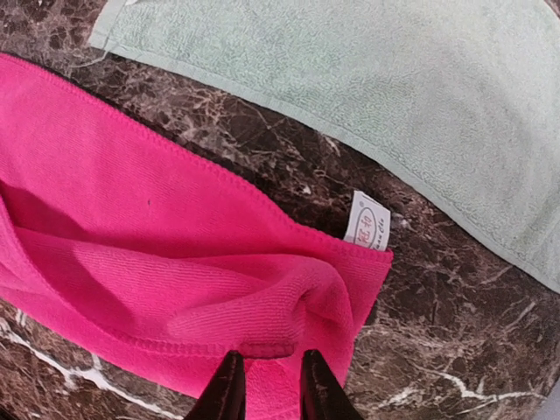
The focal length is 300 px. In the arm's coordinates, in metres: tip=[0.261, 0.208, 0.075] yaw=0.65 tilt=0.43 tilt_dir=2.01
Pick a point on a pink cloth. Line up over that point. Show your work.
Pink cloth: pixel (143, 251)
Where the gripper would land: (268, 336)
Error right in the picture ≈ -0.064 m
Error up in the picture ≈ 0.028 m
Picture right, in the arm's axes = (cos(yaw), sin(yaw)) = (cos(0.65), sin(0.65)) = (0.796, 0.605)
Picture up, in the arm's axes = (-sin(yaw), cos(yaw)) = (-0.605, 0.796)
Move = error right · picture right + error up · picture up = -0.064 · (0.796, 0.605) + 0.028 · (-0.605, 0.796) = (-0.068, -0.016) m
New position = tip + move = (0.261, 0.208) + (-0.068, -0.016) = (0.193, 0.192) m
Distance to move = √((-0.068)² + (-0.016)²) = 0.070 m
Lined up to begin with (within 0.02 m)? 0.070 ≥ 0.02, so no
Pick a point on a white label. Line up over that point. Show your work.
White label: pixel (370, 218)
Where the gripper would land: (268, 336)
Error right in the picture ≈ 0.057 m
Error up in the picture ≈ 0.045 m
Picture right, in the arm's axes = (cos(yaw), sin(yaw)) = (cos(0.65), sin(0.65)) = (0.796, 0.605)
Picture up, in the arm's axes = (-sin(yaw), cos(yaw)) = (-0.605, 0.796)
Move = error right · picture right + error up · picture up = 0.057 · (0.796, 0.605) + 0.045 · (-0.605, 0.796) = (0.018, 0.070) m
New position = tip + move = (0.261, 0.208) + (0.018, 0.070) = (0.279, 0.278) m
Distance to move = √(0.018² + 0.070²) = 0.072 m
Lined up to begin with (within 0.02 m)? 0.072 ≥ 0.02, so no
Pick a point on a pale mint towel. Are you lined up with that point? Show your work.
Pale mint towel: pixel (440, 87)
Where the gripper would land: (268, 336)
Error right in the picture ≈ 0.108 m
Error up in the picture ≈ 0.124 m
Picture right, in the arm's axes = (cos(yaw), sin(yaw)) = (cos(0.65), sin(0.65)) = (0.796, 0.605)
Picture up, in the arm's axes = (-sin(yaw), cos(yaw)) = (-0.605, 0.796)
Move = error right · picture right + error up · picture up = 0.108 · (0.796, 0.605) + 0.124 · (-0.605, 0.796) = (0.011, 0.164) m
New position = tip + move = (0.261, 0.208) + (0.011, 0.164) = (0.272, 0.372) m
Distance to move = √(0.011² + 0.164²) = 0.164 m
Lined up (within 0.02 m)? 0.164 ≥ 0.02, so no
